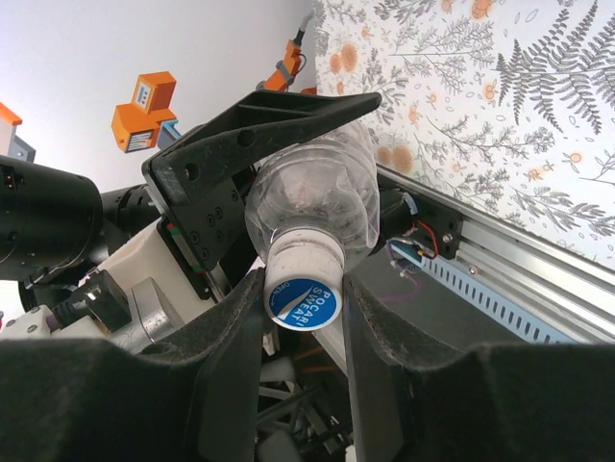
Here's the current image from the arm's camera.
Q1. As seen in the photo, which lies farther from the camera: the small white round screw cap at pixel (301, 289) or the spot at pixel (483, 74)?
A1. the spot at pixel (483, 74)

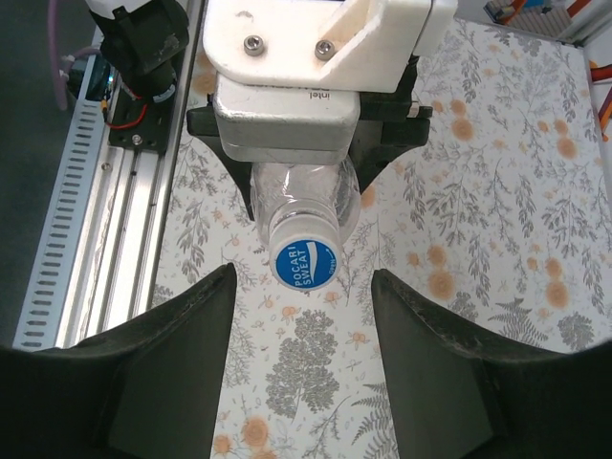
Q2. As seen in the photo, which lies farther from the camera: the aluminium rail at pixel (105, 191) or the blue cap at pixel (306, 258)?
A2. the aluminium rail

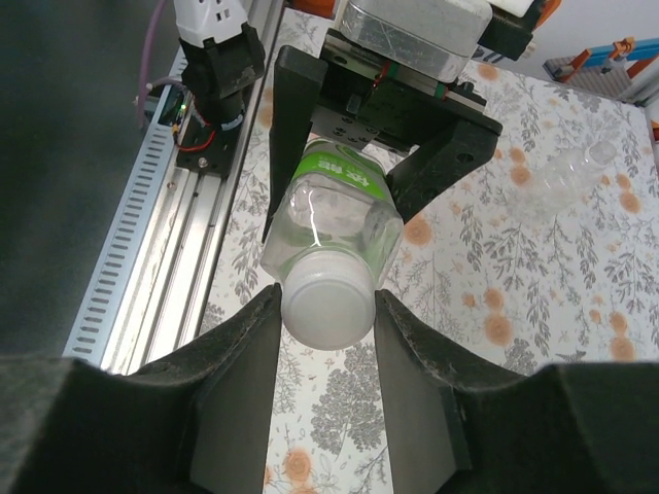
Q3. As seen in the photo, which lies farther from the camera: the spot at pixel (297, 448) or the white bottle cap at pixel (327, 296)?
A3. the spot at pixel (297, 448)

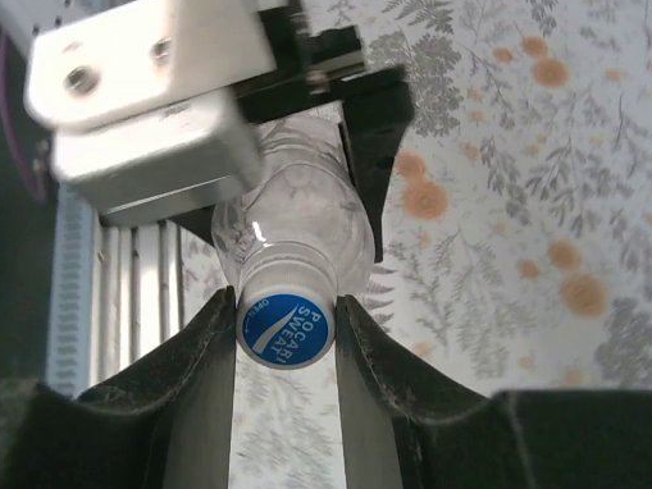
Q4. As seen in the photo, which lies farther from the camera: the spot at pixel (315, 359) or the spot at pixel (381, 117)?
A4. the spot at pixel (381, 117)

